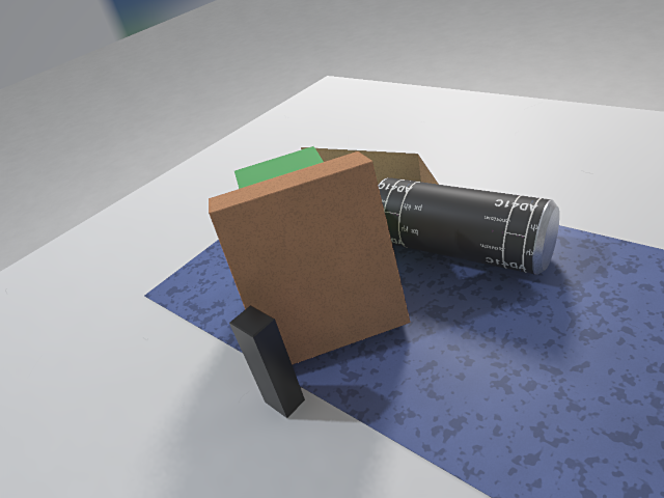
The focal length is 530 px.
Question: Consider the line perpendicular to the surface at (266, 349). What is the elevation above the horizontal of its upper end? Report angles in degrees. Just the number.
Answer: 0

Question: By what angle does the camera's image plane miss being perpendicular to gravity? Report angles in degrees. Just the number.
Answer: 54

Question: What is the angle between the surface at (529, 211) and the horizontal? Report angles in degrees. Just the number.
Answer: 15

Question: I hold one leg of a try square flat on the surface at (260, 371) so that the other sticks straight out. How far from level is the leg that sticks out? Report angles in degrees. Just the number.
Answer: 0

